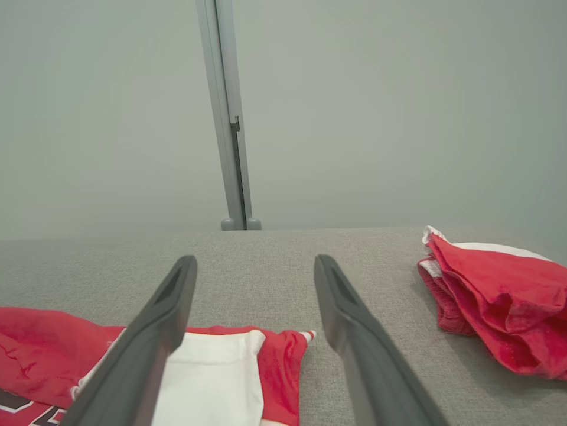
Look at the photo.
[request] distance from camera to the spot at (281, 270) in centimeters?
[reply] 35.0 cm
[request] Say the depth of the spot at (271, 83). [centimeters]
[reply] 66.5 cm
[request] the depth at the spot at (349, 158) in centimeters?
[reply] 72.8 cm
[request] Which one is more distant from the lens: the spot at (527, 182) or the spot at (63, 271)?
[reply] the spot at (527, 182)
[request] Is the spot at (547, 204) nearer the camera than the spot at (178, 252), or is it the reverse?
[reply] the spot at (178, 252)
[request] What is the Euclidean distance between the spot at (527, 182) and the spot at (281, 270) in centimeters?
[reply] 70.3 cm
